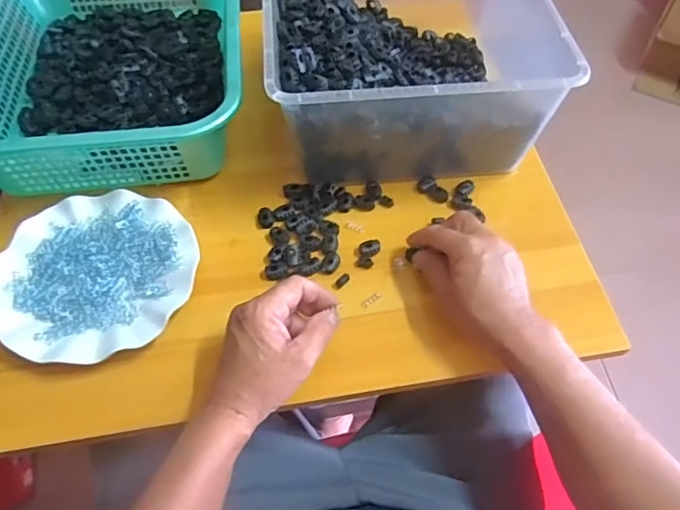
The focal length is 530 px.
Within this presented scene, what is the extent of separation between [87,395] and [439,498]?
0.320 m

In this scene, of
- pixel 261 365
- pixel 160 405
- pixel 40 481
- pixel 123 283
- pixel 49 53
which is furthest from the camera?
pixel 40 481

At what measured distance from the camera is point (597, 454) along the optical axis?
377mm

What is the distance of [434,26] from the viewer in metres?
0.722

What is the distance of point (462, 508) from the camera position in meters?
0.453

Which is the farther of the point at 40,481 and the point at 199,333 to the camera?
the point at 40,481

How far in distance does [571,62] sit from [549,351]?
281mm

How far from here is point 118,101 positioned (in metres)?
0.645

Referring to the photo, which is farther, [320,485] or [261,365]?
[320,485]

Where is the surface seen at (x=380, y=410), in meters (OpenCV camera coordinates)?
(0.045, 0.171, 0.581)

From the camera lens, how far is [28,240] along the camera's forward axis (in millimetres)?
536

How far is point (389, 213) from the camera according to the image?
1.886 ft

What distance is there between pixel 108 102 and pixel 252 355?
0.401 metres

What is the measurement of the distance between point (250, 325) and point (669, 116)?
1.427m

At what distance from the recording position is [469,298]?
0.439 metres

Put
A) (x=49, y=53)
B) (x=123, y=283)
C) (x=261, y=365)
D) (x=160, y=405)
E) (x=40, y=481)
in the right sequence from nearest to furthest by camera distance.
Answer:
(x=261, y=365), (x=160, y=405), (x=123, y=283), (x=49, y=53), (x=40, y=481)

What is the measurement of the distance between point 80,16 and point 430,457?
2.376ft

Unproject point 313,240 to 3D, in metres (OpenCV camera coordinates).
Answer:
(-0.026, -0.014, 0.548)

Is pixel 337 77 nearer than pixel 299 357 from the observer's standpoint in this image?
No

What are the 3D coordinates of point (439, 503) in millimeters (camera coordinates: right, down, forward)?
(87, 217, 453)

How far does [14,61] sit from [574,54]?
64.6 cm

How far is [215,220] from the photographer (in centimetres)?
57.4

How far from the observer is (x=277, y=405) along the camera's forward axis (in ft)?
1.368
